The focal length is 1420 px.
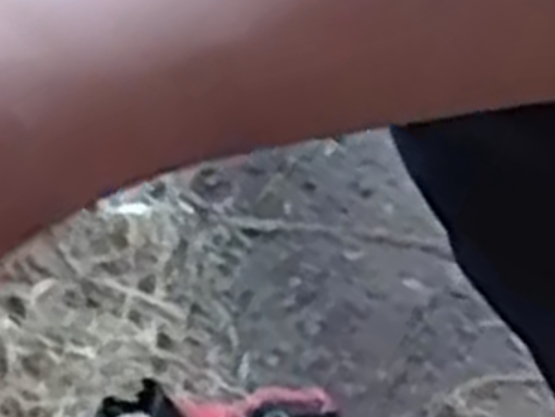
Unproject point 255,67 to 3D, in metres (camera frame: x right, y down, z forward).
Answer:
(-0.004, -0.030, 0.301)

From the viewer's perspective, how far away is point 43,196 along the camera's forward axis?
29.8 centimetres

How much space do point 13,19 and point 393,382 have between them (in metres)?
0.45

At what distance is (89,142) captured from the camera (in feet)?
0.98

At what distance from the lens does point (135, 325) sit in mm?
697

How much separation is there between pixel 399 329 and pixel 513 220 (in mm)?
332

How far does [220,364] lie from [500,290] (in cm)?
31.1

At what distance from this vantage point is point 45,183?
0.975ft

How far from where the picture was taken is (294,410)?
25.34 inches

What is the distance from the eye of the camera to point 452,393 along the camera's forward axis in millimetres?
686

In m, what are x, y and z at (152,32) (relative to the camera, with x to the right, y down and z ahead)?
(-0.025, -0.036, 0.293)

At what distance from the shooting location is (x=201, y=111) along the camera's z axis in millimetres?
302

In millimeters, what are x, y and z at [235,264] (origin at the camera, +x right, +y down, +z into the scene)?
(-21, 29, 737)

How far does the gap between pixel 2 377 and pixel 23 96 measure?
0.40m

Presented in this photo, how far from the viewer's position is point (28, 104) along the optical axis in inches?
11.50

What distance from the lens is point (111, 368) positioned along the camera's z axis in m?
0.66
